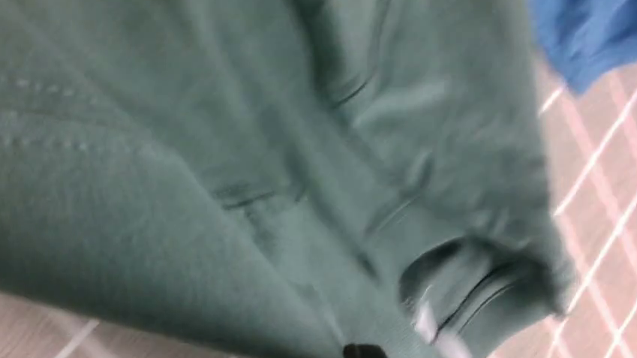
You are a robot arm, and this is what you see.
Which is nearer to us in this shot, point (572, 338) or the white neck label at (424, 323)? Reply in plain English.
Between point (572, 338) and the white neck label at (424, 323), the one that comes first in depth is the white neck label at (424, 323).
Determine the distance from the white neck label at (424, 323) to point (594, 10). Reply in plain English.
Going straight from the white neck label at (424, 323) to point (594, 10) covers 20.6 cm.
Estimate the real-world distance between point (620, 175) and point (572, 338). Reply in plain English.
Straight-line distance, point (620, 175) to point (572, 338): 10.4 cm.
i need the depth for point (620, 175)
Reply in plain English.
The distance between the lens and point (620, 175) is 40.5 cm.
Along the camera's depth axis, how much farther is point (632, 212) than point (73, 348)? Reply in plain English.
With point (73, 348) set to zero depth, point (632, 212) sits at 19.5 cm.
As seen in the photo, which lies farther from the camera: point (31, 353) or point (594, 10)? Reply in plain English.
Between point (31, 353) and point (594, 10), the greater distance from the camera belongs to point (594, 10).
